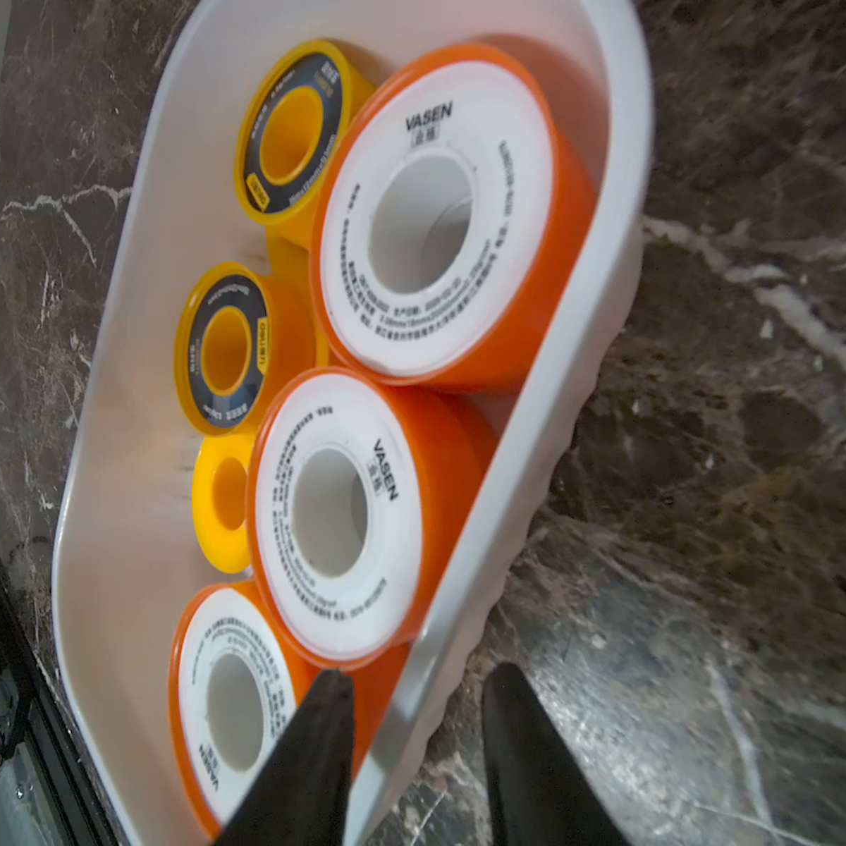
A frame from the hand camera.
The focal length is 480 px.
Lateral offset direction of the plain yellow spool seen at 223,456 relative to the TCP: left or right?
left
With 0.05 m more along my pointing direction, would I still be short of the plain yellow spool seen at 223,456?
yes
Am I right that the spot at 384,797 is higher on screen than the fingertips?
no
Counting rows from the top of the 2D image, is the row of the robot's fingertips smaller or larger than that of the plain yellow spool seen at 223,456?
larger
